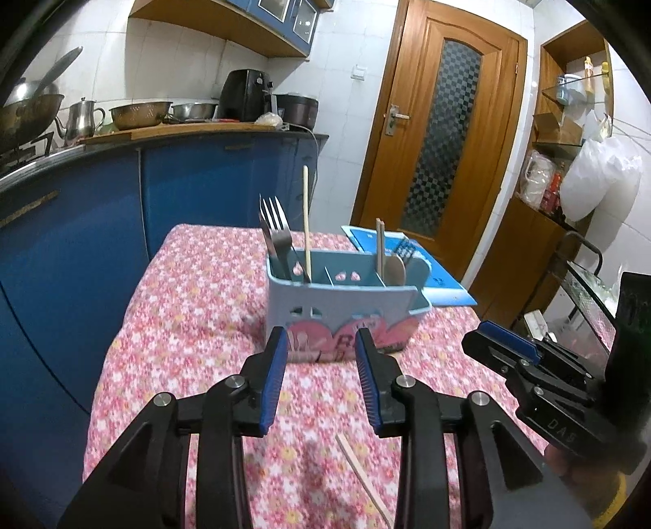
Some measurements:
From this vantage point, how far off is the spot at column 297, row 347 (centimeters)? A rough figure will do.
25
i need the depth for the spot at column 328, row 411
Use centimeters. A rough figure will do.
22
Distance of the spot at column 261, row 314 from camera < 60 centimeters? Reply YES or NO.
YES
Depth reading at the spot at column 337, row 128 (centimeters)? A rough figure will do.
137
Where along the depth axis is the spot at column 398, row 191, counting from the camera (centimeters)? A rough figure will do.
136
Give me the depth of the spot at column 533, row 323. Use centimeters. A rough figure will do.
47
